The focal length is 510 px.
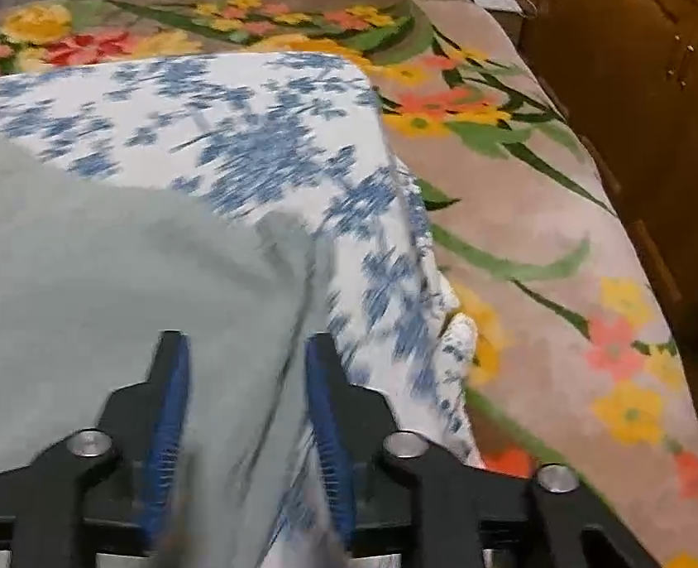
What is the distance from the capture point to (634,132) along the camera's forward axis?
3.978ft

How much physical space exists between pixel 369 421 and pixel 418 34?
114.0 centimetres

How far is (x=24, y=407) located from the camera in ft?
0.532

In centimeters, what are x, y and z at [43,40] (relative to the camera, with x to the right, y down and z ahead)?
(-70.4, -56.8, 95.9)

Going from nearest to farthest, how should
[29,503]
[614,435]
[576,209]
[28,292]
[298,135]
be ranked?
[29,503] → [28,292] → [298,135] → [614,435] → [576,209]

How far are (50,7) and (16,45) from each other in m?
0.220

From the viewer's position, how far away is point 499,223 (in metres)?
0.689

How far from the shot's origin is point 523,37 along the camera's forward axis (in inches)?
68.63

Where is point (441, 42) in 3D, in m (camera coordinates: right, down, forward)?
(0.225, -0.526, 1.057)

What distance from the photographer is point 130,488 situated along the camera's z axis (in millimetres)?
74

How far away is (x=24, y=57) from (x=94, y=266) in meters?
1.050

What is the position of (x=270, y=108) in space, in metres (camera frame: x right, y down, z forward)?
(-0.049, -0.113, 0.317)

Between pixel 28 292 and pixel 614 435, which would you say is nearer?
pixel 28 292

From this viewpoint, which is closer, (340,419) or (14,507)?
(14,507)

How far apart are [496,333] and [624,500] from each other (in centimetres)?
24.3

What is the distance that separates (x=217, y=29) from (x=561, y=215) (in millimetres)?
834

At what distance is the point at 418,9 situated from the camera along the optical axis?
1156 mm

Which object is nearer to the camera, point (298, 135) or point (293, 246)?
point (293, 246)

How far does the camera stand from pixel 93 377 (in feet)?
0.576

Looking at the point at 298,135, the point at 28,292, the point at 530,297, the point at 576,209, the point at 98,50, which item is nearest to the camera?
the point at 28,292

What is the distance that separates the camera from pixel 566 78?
1500 millimetres

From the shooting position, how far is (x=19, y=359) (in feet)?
0.572

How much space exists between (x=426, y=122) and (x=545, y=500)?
0.825 metres
